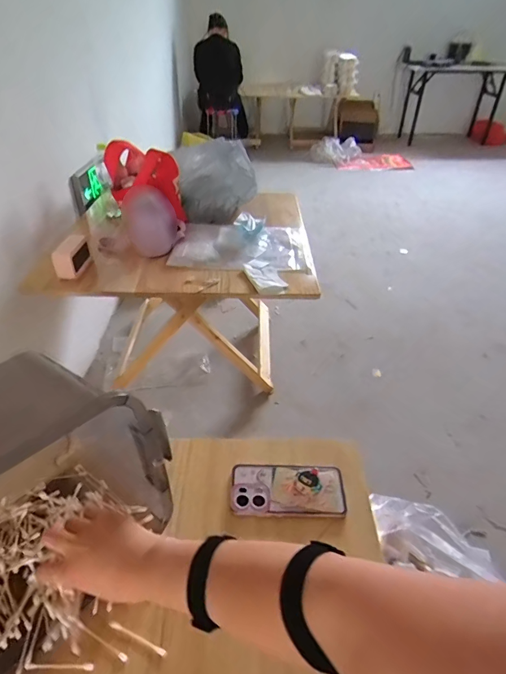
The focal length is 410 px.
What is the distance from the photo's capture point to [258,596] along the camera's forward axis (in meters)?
0.331

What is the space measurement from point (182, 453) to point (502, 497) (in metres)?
1.256

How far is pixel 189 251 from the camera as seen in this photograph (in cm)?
117.2

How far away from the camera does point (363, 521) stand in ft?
1.889

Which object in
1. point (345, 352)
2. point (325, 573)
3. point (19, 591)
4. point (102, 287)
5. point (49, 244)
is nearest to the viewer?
point (325, 573)

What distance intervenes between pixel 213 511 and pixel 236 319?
1.405m

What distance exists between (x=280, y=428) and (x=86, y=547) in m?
1.134

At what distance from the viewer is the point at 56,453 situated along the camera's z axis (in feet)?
2.018

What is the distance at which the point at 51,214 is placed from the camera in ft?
4.134

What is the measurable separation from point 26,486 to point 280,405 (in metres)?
1.026

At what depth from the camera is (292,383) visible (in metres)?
1.533

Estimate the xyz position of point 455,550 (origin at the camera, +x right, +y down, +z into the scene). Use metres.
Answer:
(0.475, 0.501, 0.961)

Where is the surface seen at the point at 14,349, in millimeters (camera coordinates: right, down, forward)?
(-591, 30, 1017)

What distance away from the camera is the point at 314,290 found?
3.542 feet

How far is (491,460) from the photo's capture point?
141.9 cm

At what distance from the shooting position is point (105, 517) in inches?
17.88

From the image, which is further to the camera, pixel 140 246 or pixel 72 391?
pixel 140 246

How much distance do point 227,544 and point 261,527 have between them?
0.708 feet

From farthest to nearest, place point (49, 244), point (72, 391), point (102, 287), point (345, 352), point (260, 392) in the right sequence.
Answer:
point (345, 352) → point (260, 392) → point (49, 244) → point (102, 287) → point (72, 391)

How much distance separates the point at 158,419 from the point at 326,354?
4.710 feet

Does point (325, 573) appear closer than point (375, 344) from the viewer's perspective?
Yes

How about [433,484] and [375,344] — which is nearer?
[433,484]

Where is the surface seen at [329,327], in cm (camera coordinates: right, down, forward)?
(33.9, -4.4, 181.6)
